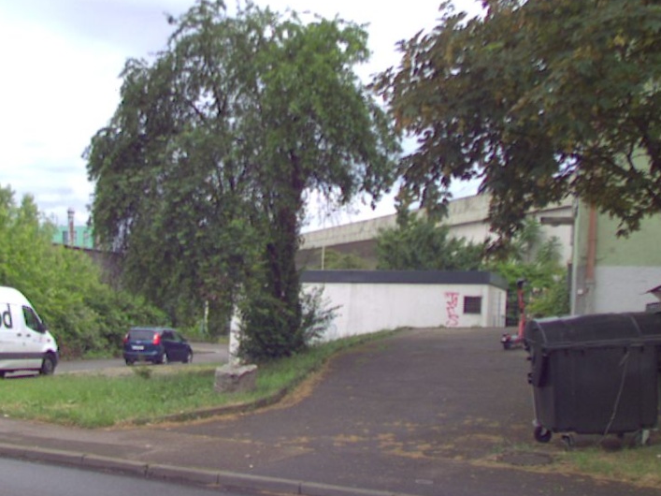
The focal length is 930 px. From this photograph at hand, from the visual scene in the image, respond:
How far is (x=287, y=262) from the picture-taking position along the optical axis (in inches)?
747

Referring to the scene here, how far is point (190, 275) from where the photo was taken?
15978 mm

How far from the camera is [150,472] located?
9.81 meters

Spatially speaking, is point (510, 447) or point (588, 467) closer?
point (588, 467)

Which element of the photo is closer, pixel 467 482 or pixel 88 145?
pixel 467 482

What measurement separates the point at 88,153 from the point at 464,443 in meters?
10.4

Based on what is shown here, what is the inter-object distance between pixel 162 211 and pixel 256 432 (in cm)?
540

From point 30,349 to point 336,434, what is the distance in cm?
1639

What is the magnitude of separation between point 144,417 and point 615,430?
6206 millimetres

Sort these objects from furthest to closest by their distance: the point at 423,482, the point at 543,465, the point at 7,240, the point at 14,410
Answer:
1. the point at 7,240
2. the point at 14,410
3. the point at 543,465
4. the point at 423,482

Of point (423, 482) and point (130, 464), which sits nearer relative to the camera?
point (423, 482)

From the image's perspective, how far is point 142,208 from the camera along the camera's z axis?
17.5 metres

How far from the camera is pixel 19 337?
82.9 feet

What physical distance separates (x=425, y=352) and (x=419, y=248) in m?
29.5

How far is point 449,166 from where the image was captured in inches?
351

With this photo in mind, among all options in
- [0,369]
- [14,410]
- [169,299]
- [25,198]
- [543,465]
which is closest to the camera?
[543,465]

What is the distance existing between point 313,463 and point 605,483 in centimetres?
290

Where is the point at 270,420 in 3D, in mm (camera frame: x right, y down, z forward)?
(-840, 2324, 12851)

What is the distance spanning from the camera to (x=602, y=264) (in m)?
16.7

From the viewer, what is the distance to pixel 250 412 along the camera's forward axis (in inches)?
523

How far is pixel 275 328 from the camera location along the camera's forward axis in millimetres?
18705

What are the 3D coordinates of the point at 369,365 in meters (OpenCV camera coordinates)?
(0.65, 2.01, 16.58)

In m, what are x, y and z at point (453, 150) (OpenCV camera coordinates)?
(1.09, -0.85, 8.86)
